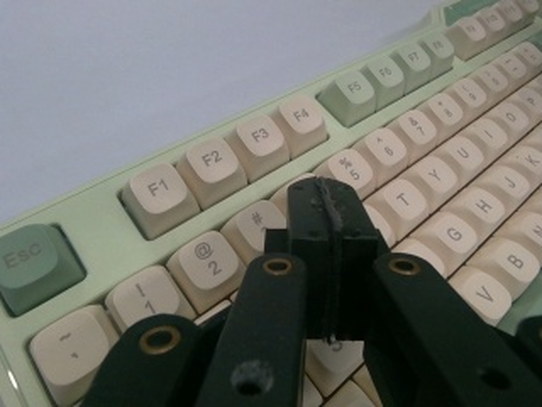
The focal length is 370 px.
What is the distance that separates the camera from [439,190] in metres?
0.128

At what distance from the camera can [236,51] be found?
0.210m

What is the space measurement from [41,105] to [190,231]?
0.114 m

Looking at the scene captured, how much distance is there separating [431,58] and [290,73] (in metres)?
0.074

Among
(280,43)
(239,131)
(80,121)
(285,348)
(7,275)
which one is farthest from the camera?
(280,43)

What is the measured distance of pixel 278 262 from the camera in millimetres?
74

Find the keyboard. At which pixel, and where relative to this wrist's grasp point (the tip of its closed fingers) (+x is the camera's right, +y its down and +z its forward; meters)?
(212, 167), offset (-0.030, -0.013, 0.003)

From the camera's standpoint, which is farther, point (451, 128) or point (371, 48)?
point (371, 48)

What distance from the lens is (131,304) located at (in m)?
0.092

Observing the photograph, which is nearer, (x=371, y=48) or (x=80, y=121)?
(x=80, y=121)

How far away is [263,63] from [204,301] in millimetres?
150

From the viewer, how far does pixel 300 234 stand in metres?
0.079

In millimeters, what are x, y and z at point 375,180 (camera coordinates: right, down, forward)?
(37, -8, 129)

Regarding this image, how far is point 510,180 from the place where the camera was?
136 millimetres

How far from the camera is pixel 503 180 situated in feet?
0.447

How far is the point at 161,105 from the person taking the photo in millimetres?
180

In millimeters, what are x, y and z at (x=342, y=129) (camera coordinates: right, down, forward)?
(28, -29, 143)

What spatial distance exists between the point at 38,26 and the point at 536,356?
25.3 cm
